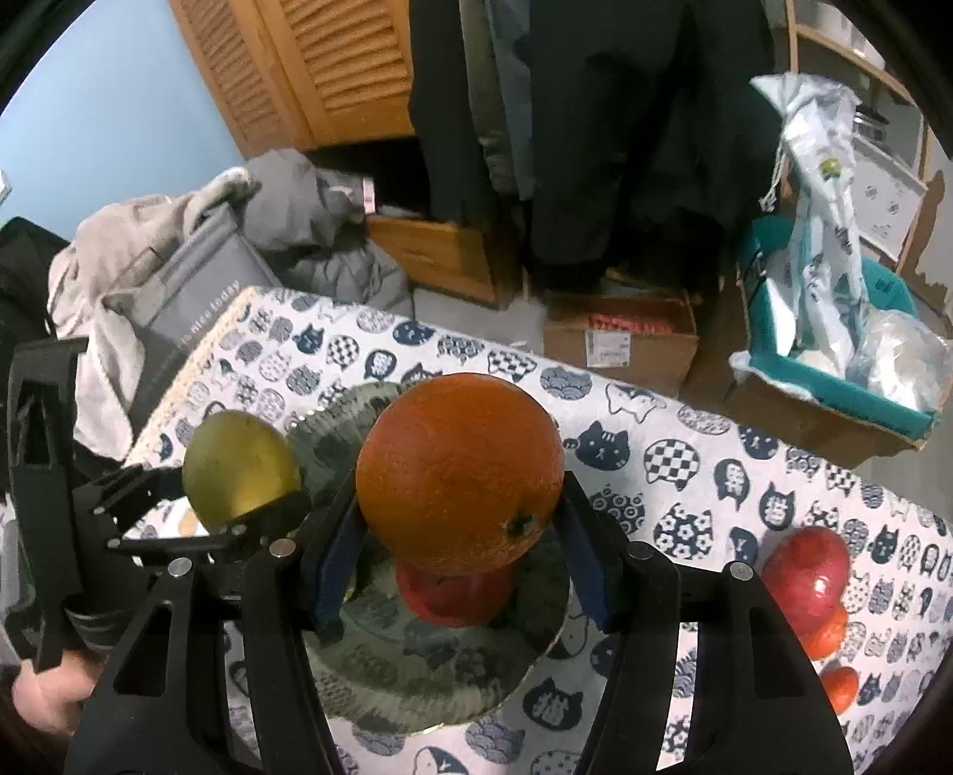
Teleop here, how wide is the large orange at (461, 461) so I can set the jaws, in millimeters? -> Roughly 53 millimeters
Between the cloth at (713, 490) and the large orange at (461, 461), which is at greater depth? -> The cloth
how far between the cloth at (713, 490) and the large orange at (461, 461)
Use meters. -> Roughly 0.203 meters
